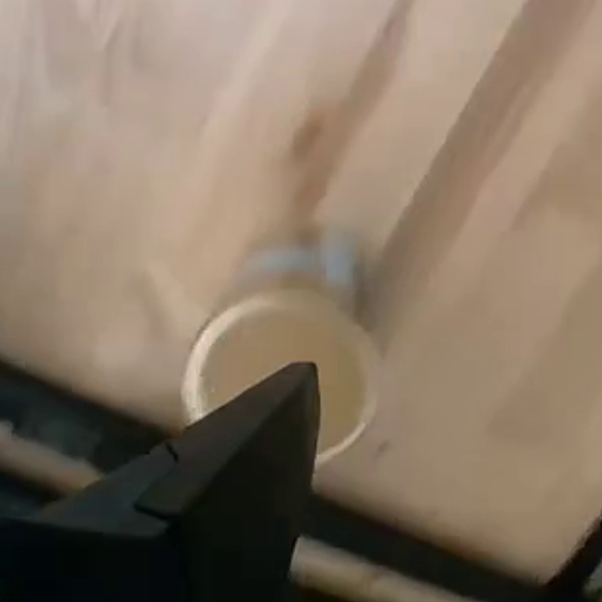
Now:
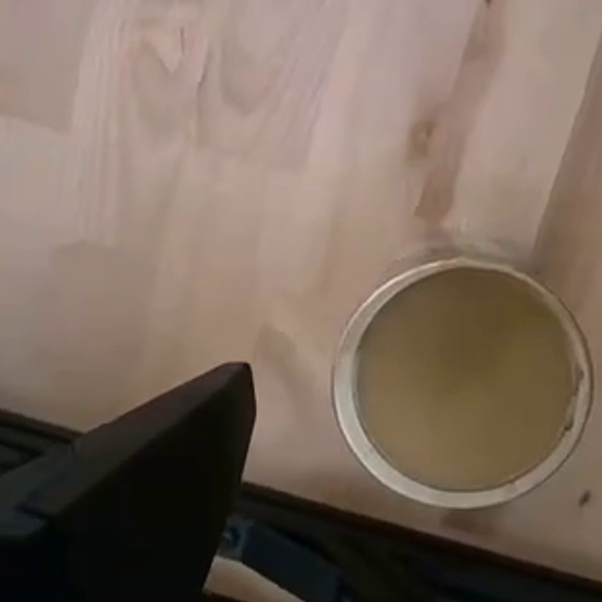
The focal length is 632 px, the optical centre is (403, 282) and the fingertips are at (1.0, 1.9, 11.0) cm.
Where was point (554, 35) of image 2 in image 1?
[435, 81]
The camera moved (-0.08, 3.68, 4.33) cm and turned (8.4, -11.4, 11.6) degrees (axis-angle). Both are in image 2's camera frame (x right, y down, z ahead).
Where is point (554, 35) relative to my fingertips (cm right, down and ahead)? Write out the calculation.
In image 1: (435, 81)
Lens distortion: small
With the camera's turn undone = (435, 81) rotated by (-8.4, 11.4, -11.6) degrees = (528, 160)
Disparity in y = 160 - 35 = 125 px
Pixels from centre = 160 - 282 = -122 px
Depth = (focal length × move down - pixels from centre × move ahead) / disparity = (632 × 3.68 - (-122) × 4.33) / 125 = (2325.76 - (-528.26)) / 125 = 2854.02 / 125 = 22.8 cm
Right of the camera = (x - centre x) × depth / focal length = (554 - 403) × 22.8 / 632 = 5.4 cm
Down from the camera = (y - centre y) × depth / focal length = (35 - 282) × 22.8 / 632 = -8.9 cm
Offset = (right, down, depth) - fingertips = (5.4, -8.9, 22.8) - (1.0, 1.9, 11.0) = (4.4, -10.8, 11.8) cm
Between the fingers? no
